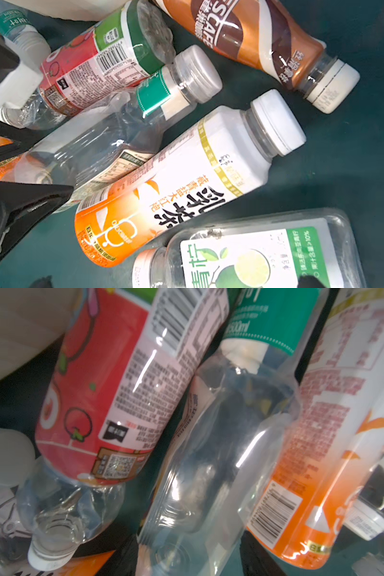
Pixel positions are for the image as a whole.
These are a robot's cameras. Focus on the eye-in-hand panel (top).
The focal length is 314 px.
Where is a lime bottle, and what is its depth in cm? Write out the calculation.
Location: (247, 273)
Opposite edges: (132, 287), (360, 269)
Span in the image = √((360 − 132)² + (287 − 269)²) = 229 px
True span ≈ 15.5 cm
Depth = focal length × true span / span in the image = 314 × 15.5 / 229 = 21.3 cm
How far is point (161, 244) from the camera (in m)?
0.28
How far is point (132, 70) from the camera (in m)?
0.25
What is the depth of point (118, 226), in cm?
23.7
